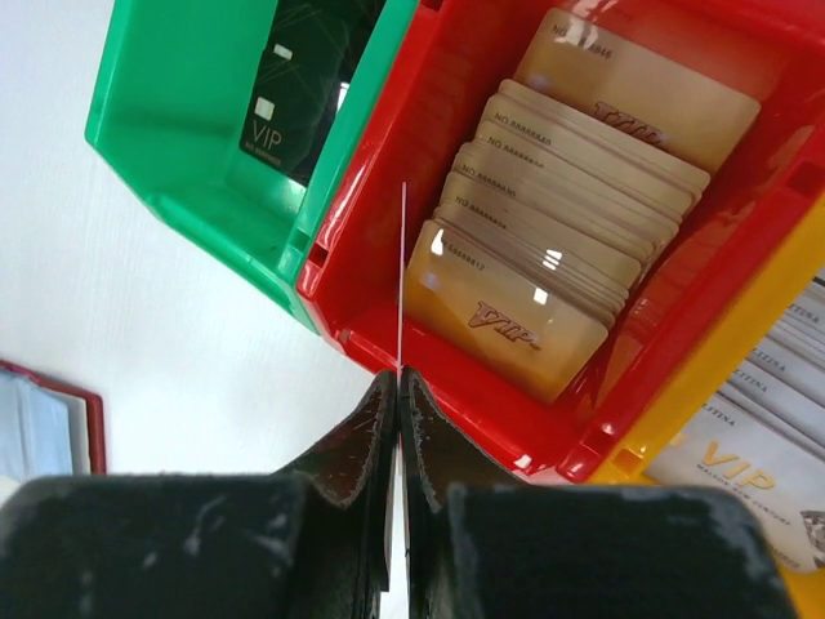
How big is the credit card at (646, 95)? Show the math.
Real span ≈ 8.3 cm
Edges: (533, 42), (741, 140)
Apparent span = √((741 - 533)² + (140 - 42)²) = 230 px
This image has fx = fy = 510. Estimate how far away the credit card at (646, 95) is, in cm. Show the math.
Depth = focal length × real span / apparent span = 510 × 8.3 / 230 = 18.4 cm
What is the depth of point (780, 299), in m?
0.128
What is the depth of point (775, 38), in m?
0.133
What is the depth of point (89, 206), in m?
0.335
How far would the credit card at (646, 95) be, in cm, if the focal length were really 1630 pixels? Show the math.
Depth = focal length × real span / apparent span = 1630 × 8.3 / 230 = 58.8 cm
